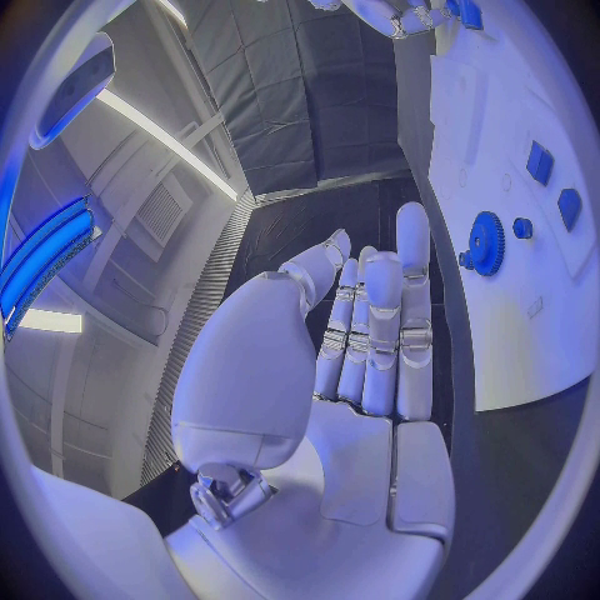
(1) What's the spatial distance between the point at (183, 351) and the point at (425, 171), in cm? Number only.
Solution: 173.7
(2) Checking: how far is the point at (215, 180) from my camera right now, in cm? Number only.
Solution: 156.2
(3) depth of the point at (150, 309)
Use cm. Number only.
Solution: 142.8
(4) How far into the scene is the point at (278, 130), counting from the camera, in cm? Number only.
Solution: 88.6
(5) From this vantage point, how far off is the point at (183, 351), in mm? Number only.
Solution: 1224
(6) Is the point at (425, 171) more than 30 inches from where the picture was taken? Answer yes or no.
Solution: No.
